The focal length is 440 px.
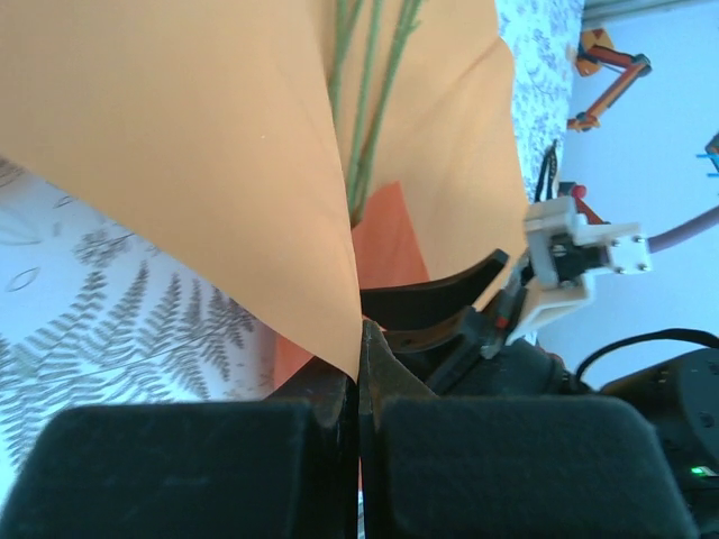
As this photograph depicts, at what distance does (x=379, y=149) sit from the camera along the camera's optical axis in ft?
1.159

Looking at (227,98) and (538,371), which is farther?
(538,371)

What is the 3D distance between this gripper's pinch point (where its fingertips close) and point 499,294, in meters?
0.127

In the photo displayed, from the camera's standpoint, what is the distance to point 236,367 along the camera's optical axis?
0.899 feet

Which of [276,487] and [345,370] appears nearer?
[276,487]

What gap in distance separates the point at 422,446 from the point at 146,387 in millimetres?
236

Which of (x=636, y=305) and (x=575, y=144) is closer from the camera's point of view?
(x=636, y=305)

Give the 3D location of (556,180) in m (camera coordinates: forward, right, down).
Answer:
(0.710, 0.327, -0.146)

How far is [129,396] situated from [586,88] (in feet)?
2.798

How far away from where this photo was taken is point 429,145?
16.09 inches

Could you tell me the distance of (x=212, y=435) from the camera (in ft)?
0.105

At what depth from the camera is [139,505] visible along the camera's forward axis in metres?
0.029

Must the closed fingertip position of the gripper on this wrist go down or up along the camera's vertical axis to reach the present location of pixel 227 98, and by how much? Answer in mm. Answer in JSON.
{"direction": "up", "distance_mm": 101}

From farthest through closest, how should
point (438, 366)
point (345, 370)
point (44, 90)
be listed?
1. point (438, 366)
2. point (44, 90)
3. point (345, 370)

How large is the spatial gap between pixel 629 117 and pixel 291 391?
846 mm

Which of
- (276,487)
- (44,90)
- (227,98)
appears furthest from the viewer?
(227,98)

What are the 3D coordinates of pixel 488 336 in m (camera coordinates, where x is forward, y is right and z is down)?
(0.221, 0.067, 0.033)

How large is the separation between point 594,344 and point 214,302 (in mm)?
701

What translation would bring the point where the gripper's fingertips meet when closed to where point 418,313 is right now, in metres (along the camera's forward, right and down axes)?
(0.164, 0.044, 0.012)

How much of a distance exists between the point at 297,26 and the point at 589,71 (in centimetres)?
71.0

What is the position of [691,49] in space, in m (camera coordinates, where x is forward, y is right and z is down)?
(0.681, 0.525, -0.344)

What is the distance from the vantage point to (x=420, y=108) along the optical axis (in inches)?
15.32

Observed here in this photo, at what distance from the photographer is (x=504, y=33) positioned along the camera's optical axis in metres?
0.502

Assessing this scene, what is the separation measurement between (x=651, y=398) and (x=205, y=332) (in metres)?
0.229

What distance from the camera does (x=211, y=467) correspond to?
1.21 inches

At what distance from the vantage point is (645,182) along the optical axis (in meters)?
0.710

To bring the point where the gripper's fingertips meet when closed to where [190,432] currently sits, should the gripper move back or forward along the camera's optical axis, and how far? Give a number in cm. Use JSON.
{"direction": "back", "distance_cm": 11.7}
